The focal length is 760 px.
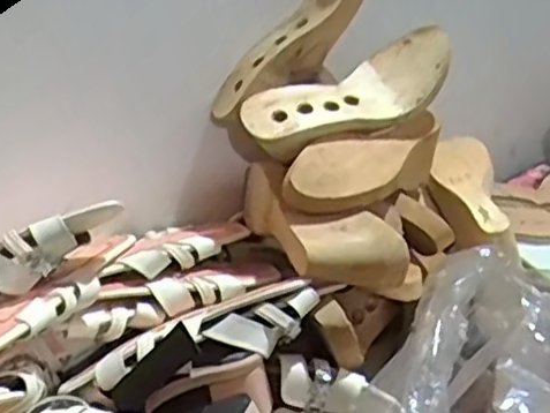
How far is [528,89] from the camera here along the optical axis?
100.7 centimetres

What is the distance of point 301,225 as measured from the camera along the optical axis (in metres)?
0.700

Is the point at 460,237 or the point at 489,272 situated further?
the point at 460,237

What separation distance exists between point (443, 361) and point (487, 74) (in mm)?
585

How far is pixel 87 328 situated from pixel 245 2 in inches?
13.95

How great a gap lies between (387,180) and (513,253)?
201mm

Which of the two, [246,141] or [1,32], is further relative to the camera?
[246,141]

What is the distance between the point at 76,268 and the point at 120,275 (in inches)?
1.91

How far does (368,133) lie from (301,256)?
15.4 cm

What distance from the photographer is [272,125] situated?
2.371 feet

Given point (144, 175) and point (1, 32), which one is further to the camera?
point (144, 175)

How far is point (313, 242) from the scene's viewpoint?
26.81 inches

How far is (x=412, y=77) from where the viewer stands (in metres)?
0.794

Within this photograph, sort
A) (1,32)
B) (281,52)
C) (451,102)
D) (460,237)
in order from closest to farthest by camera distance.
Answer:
(1,32), (281,52), (460,237), (451,102)

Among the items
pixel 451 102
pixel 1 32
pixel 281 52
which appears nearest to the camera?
pixel 1 32

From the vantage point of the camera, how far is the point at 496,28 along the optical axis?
108.1cm

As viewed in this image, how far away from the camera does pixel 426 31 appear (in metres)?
0.785

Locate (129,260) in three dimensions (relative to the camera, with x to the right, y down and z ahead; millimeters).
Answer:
(-136, 50, 716)

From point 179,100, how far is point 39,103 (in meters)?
0.136

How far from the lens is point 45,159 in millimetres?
730

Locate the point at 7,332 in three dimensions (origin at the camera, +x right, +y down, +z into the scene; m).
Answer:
(-0.205, 0.097, 0.590)

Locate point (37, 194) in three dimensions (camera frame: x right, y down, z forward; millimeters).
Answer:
(-228, -12, 738)

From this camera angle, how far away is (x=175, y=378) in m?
0.652
